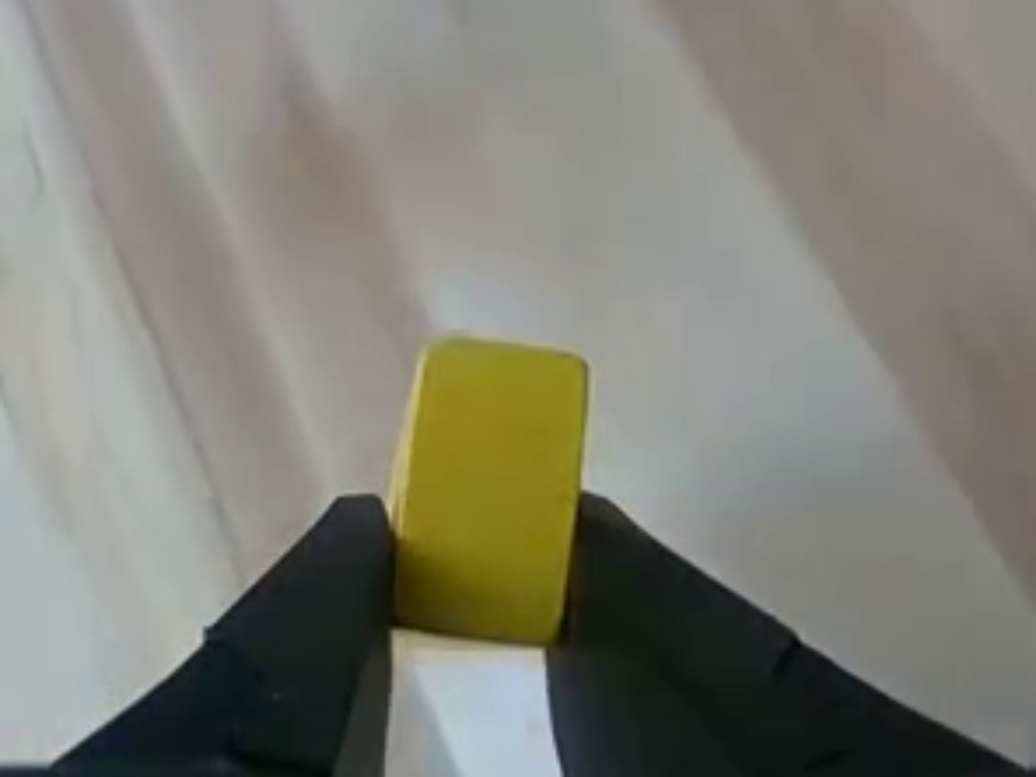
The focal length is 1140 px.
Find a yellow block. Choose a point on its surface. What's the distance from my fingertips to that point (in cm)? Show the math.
Where the fingertips would meet: at (472, 553), depth ≈ 11.0 cm
Yellow block: at (484, 484), depth ≈ 9.8 cm
Forward = object depth - fingertip depth = 9.8 - 11.0 = -1.2 cm
Right of the fingertips ≈ 0.0 cm
Down from the fingertips ≈ -0.8 cm
Total distance = √(forward² + right² + down²) = √((-1.2)² + 0.0² + (-0.8)²) = 1.4 cm
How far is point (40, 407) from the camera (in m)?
0.344
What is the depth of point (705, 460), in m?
0.266
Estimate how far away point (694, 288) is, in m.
0.275
